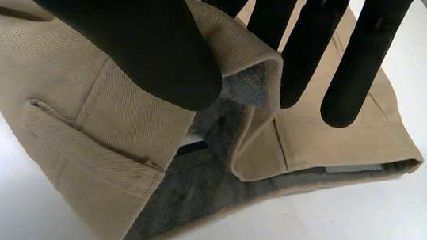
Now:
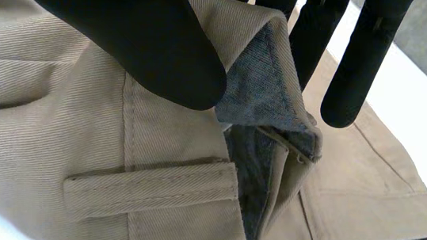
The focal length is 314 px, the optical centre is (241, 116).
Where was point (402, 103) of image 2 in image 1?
[402, 42]
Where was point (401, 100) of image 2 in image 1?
[401, 39]
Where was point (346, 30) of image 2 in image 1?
out of view
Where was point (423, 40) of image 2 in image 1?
out of view
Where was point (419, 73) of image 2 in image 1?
out of view
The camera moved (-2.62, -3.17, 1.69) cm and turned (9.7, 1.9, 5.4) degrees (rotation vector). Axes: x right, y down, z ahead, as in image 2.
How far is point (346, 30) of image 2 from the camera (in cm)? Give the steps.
Match in image 1: out of view, so can't triangulate
Estimated depth: about 55.8 cm
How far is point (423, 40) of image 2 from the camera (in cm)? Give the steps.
Match in image 1: out of view, so can't triangulate
Estimated depth: about 61.7 cm
